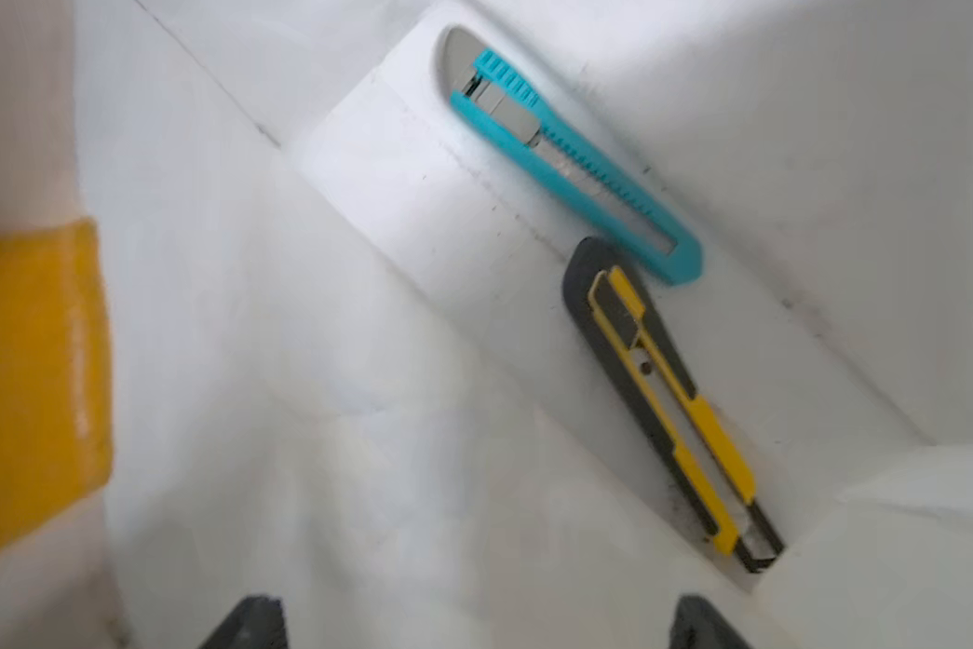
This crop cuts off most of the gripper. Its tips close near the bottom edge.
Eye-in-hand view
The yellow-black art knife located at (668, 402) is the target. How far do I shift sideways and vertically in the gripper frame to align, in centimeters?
right 8.5 centimeters / down 8.2 centimeters
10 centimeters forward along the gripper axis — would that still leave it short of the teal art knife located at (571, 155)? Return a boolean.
true
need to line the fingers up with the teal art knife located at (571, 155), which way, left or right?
right
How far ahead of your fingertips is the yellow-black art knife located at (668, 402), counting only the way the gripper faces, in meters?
~0.164 meters
